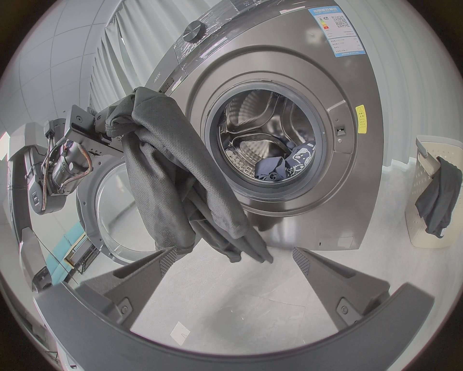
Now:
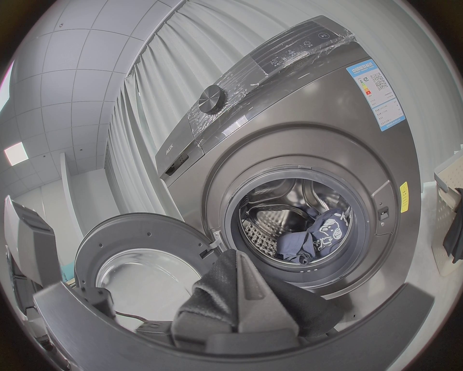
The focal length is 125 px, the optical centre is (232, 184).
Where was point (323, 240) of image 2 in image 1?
[295, 167]
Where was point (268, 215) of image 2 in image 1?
[251, 148]
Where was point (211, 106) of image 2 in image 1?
[193, 36]
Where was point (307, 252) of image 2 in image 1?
[279, 174]
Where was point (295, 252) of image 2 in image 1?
[267, 172]
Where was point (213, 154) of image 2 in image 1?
[194, 75]
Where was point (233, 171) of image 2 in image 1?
[211, 88]
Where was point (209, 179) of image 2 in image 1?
[191, 97]
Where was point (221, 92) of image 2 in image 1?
[202, 26]
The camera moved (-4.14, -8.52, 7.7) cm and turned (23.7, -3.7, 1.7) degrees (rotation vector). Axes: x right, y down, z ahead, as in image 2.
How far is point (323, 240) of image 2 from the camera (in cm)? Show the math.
Match in image 1: (295, 167)
Lens distortion: too large to triangulate
Depth by eye ≈ 37.1 cm
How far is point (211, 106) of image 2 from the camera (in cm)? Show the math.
Match in image 1: (193, 36)
Lens distortion: too large to triangulate
Depth by eye ≈ 21.3 cm
